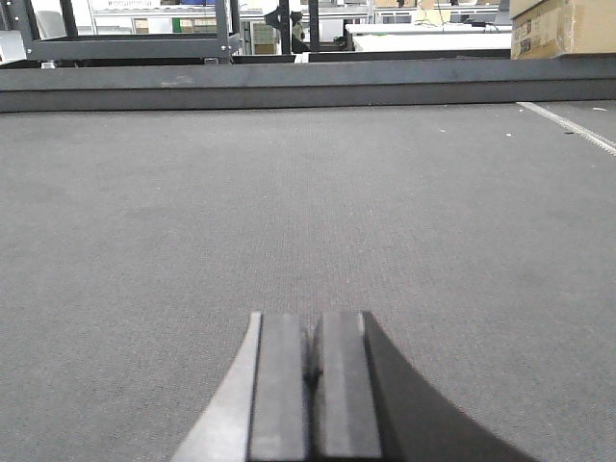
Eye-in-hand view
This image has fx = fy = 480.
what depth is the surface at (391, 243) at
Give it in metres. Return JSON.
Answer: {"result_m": 0.429}
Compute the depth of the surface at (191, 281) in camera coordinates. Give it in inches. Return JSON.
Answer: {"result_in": 15.0}
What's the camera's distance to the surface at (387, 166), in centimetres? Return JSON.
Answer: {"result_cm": 61.0}
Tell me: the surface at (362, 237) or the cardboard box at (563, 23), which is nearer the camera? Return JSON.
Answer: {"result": "surface at (362, 237)"}
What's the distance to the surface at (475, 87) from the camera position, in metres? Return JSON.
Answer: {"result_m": 0.870}
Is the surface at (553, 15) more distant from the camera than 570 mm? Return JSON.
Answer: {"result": true}
